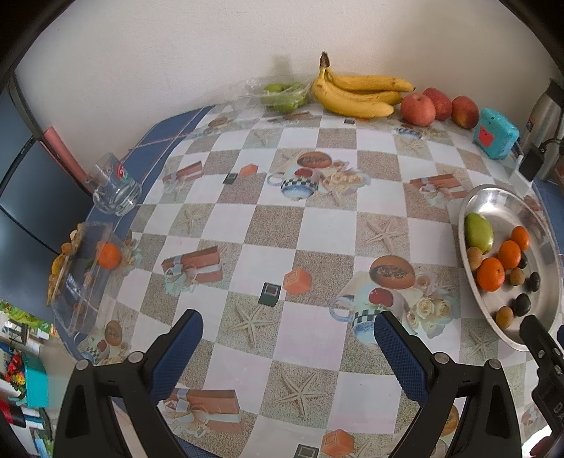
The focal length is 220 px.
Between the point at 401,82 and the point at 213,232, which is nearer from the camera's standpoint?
the point at 213,232

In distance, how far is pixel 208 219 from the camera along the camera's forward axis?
29.9 centimetres

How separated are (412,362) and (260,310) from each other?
173 mm

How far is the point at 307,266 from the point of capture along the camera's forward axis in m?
0.23

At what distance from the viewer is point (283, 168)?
12.78 inches

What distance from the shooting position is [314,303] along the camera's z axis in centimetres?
20.8

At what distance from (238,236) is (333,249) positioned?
0.12m

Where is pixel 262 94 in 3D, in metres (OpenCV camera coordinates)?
(-0.040, -0.276, 0.383)

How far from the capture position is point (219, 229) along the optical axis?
0.28 meters

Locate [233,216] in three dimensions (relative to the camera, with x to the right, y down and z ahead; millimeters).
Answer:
(-66, -18, 293)

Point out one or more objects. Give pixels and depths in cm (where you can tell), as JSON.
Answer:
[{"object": "glass mug", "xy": [114, 190]}, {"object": "steel plate", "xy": [496, 201]}, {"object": "orange", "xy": [109, 256], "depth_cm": 27.3}]

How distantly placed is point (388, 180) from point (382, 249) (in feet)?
0.36

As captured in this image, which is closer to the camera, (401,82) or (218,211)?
(218,211)

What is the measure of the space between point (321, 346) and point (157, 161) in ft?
1.65

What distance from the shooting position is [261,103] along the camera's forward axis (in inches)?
16.38

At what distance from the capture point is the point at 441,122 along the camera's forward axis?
343 mm

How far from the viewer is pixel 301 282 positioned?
22.3cm

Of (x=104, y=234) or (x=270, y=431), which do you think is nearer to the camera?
(x=270, y=431)
